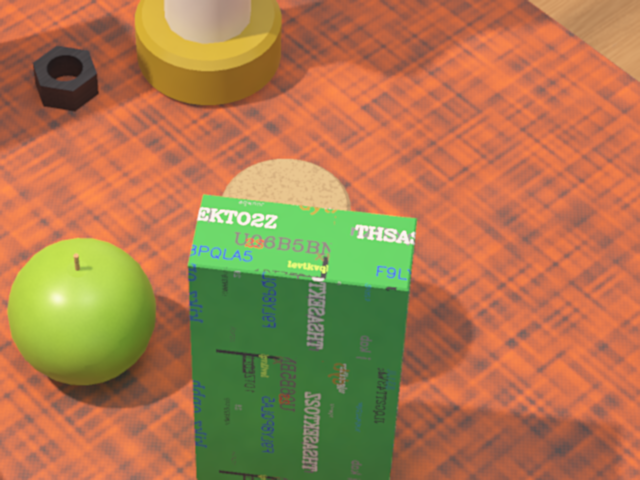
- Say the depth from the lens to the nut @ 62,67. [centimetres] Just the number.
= 109.2
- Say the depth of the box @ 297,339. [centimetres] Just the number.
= 83.4
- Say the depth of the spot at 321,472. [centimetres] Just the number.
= 91.1
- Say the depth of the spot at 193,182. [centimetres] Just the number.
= 105.0
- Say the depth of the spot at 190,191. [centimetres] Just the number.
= 104.6
